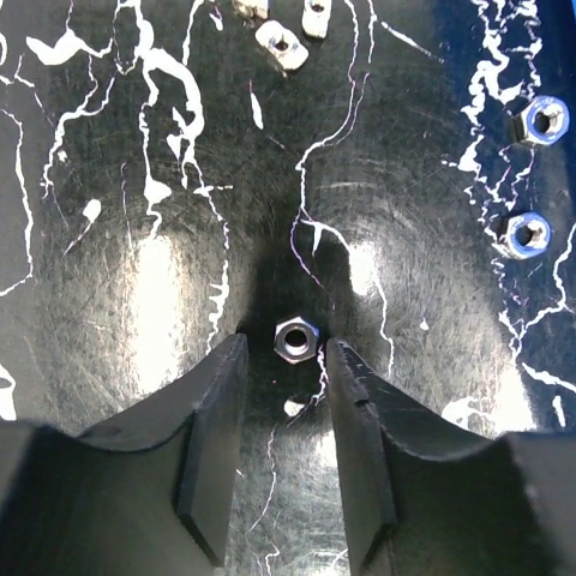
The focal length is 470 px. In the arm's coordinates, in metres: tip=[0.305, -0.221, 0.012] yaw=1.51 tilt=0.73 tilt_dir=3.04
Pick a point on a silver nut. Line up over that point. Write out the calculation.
Silver nut: pixel (526, 234)
Going straight down, the gripper lands at: (286, 351)
Offset right in the picture ~ 0.076 m
Offset up in the picture ~ 0.039 m
Picture right, in the arm's axes = (cos(yaw), sin(yaw)) = (cos(1.51), sin(1.51)) = (0.061, 0.998)
Picture up, in the arm's axes = (-sin(yaw), cos(yaw)) = (-0.998, 0.061)
Move = offset right * picture right + offset up * picture up = 0.076 * (0.061, 0.998) + 0.039 * (-0.998, 0.061) = (-0.034, 0.078) m
New position = tip + move = (0.305, -0.221) + (-0.034, 0.078) = (0.271, -0.143) m
Length of the move = sqrt((-0.034)**2 + 0.078**2) = 0.085 m
Lined up before the move (within 0.02 m)? 0.085 >= 0.02, so no
